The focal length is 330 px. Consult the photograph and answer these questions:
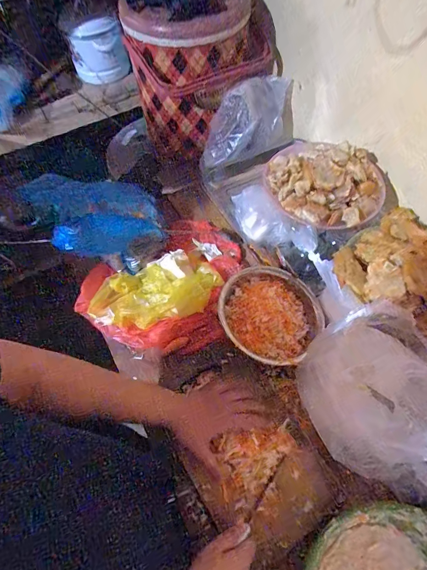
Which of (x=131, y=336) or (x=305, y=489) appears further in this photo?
(x=131, y=336)

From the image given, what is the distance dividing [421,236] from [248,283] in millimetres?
282

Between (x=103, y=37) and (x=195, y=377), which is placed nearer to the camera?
(x=195, y=377)

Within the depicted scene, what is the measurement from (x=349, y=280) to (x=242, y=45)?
572 mm

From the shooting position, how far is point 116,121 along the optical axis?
44.39 inches

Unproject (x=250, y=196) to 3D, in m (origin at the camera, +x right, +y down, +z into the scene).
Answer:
(0.077, -0.187, 0.701)

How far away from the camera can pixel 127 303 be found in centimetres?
59.6

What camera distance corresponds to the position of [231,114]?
761mm

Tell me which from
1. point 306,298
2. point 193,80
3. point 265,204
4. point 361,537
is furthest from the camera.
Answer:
point 193,80

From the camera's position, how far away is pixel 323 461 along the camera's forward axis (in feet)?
1.656

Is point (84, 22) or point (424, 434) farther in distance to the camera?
point (84, 22)

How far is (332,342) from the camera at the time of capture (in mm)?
507

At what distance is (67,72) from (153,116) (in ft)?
2.068

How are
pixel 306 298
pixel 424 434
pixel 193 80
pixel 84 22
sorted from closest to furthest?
pixel 424 434
pixel 306 298
pixel 193 80
pixel 84 22

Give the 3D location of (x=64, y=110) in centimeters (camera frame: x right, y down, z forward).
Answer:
(-50.4, -59.1, 113.2)

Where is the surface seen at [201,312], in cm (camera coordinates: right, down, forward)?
(-2.2, 5.1, 62.0)

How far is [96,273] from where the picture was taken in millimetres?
640

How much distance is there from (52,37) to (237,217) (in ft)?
2.971

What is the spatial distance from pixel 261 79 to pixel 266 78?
3.2cm

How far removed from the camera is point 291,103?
0.840 meters

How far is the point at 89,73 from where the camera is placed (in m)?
1.188

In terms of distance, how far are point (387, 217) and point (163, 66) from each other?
1.942 ft

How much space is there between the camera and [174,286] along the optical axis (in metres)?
0.616
